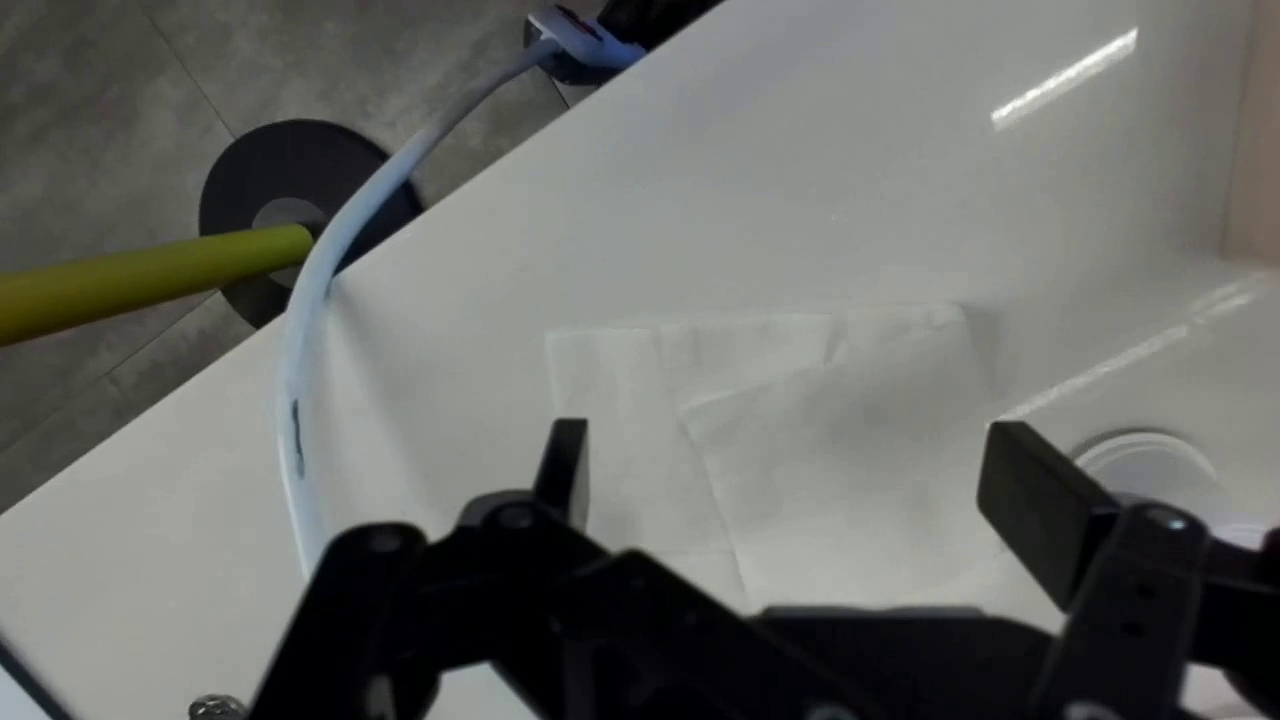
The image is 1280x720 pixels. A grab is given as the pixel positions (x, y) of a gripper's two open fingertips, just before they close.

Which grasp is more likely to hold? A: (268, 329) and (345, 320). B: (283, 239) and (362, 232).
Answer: A

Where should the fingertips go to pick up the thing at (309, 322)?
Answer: [[257, 397], [393, 391]]

